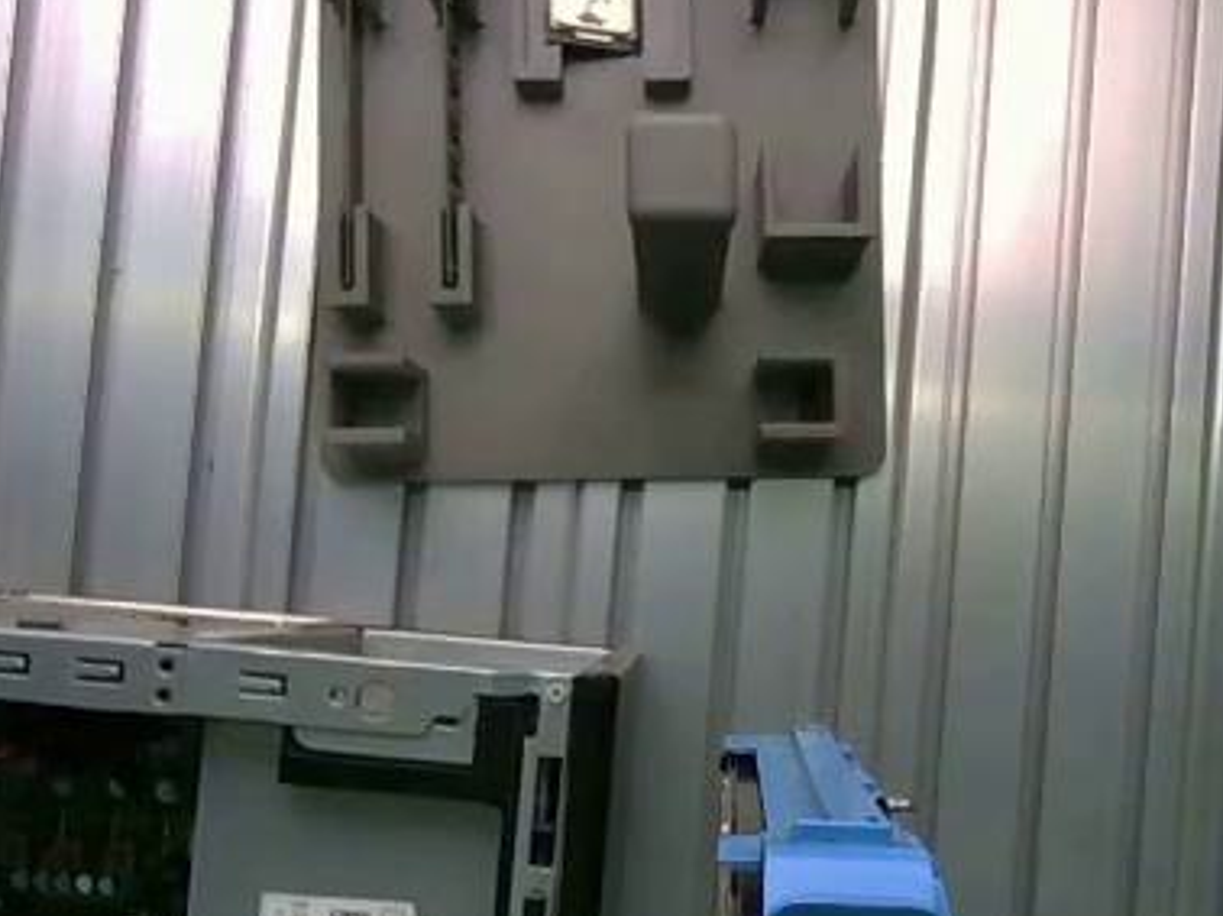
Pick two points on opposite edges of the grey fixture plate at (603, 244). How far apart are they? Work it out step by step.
Real span ≈ 20.1 cm
Opposite edges: (323, 192), (879, 180)
Span in the image = √((879 − 323)² + (192 − 180)²) = 556 px
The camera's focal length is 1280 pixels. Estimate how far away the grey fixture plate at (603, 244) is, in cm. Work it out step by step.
Distance = focal length × real span ÷ span in the image = 1280 × 20.1 ÷ 556 = 46.3 cm
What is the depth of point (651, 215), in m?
0.337
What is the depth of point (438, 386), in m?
0.469
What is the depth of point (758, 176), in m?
0.466
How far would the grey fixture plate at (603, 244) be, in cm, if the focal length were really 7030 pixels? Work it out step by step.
Distance = focal length × real span ÷ span in the image = 7030 × 20.1 ÷ 556 = 254.1 cm
